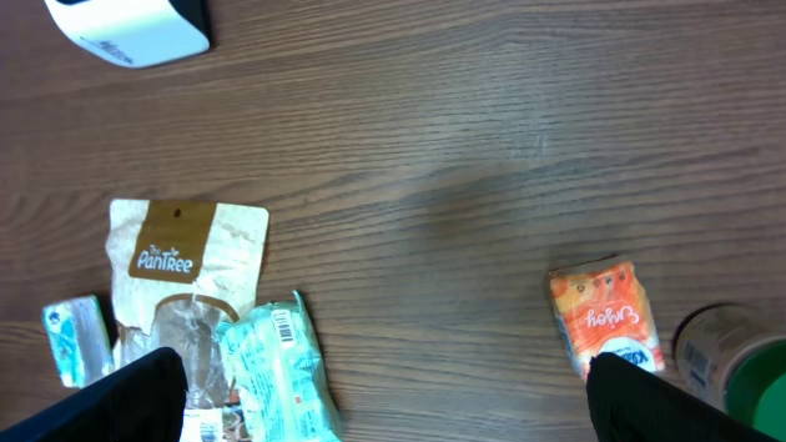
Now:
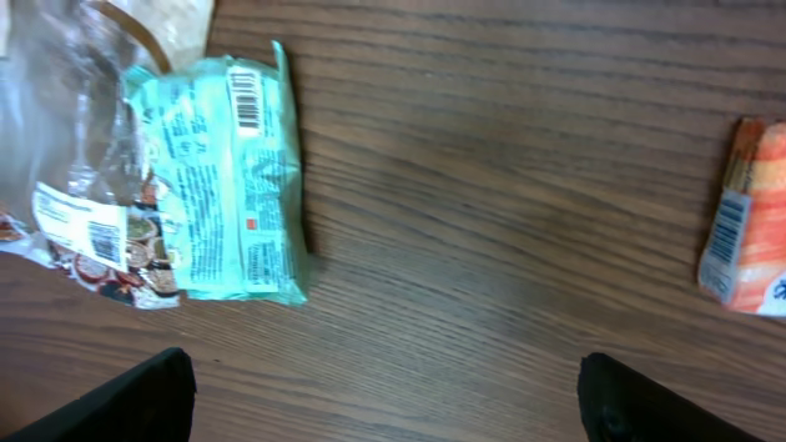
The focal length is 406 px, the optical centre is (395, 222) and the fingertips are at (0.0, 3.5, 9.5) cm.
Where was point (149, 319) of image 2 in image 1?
out of view
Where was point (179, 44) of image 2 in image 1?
[241, 303]
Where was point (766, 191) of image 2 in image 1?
[566, 311]
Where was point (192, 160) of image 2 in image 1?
[258, 369]
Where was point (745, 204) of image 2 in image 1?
[562, 320]
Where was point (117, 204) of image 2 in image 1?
[215, 407]
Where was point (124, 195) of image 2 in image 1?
[218, 400]
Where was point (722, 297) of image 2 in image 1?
[580, 375]
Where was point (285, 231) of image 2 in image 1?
[319, 399]
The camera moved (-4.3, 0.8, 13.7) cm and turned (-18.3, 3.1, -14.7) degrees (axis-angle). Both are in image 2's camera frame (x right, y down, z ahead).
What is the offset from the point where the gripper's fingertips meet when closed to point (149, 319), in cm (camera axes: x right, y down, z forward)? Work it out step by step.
Same point in image 1: out of view, so can't triangulate
Depth ≈ 27.0 cm
Right of the camera ≈ -16.6 cm
Down from the camera ≈ 6.5 cm
From the fingertips = (right, down, depth) − fingertips = (-16.6, 6.5, 27.0) − (0.0, 3.5, 9.5) = (-16.6, 3.0, 17.5) cm
Between the fingers? no
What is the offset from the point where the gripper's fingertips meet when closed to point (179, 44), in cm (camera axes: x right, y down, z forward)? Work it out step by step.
Same point in image 1: (241, 303)
Lens distortion: small
Corrected for the turn = (241, 303) rotated by (18.3, -3.1, 14.7) degrees = (216, 128)
Parallax in y = 128 − 44 = 84 px
Pixels from centre = 128 − 222 = -94 px
Depth = (focal length × move down − pixels from centre × move ahead) ÷ parallax = (406 × 0.8 − (-94) × 13.7) ÷ 84 = (324.8 − (-1287.8)) ÷ 84 = 1612.6 ÷ 84 = 19.2 cm
Right of the camera ≈ -10.3 cm
Down from the camera ≈ -8.6 cm
From the fingertips = (right, down, depth) − fingertips = (-10.3, -8.6, 19.2) − (0.0, 3.5, 9.5) = (-10.3, -12.1, 9.7) cm
Between the fingers? no
